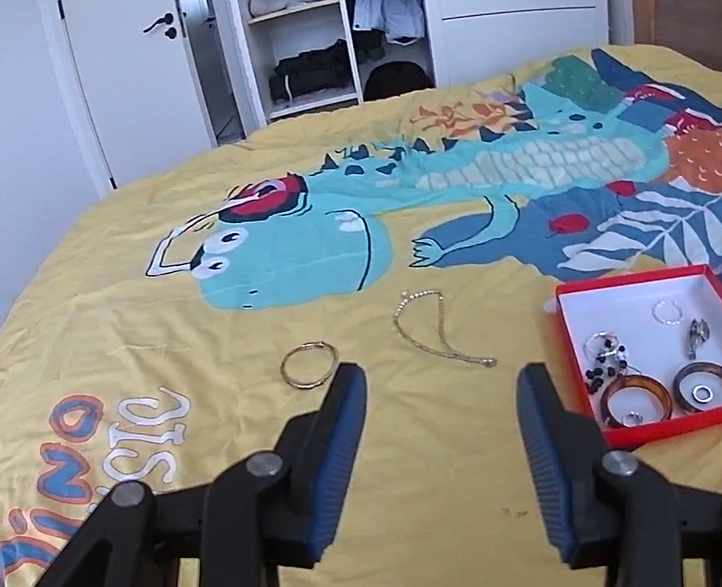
distance to the point at (259,243) minus distance to the point at (546,265) - 23.0 cm
nearest pick (the point at (586,345), the point at (319,67)) - the point at (586,345)
the point at (546,265)–the point at (170,301) distance - 57.5 cm
